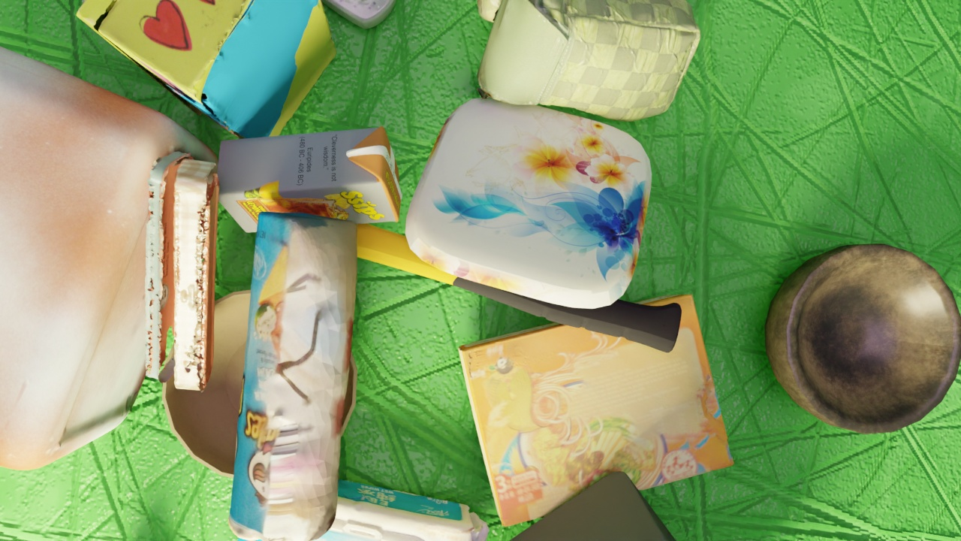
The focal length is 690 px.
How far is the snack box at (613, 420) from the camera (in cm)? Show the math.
Edges: (478, 440), (714, 383)
Real span ~ 20.5 cm
Span in pixels = sqrt((714 - 478)**2 + (440 - 383)**2) = 243 px
Distance from the camera = focal length * real span / span in pixels = 690 * 20.5 / 243 = 58.2 cm
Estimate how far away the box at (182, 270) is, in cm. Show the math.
Edges: (185, 153), (177, 388)
Real span ~ 16.4 cm
Span in pixels = sqrt((185 - 177)**2 + (388 - 153)**2) = 235 px
Distance from the camera = focal length * real span / span in pixels = 690 * 16.4 / 235 = 48.2 cm
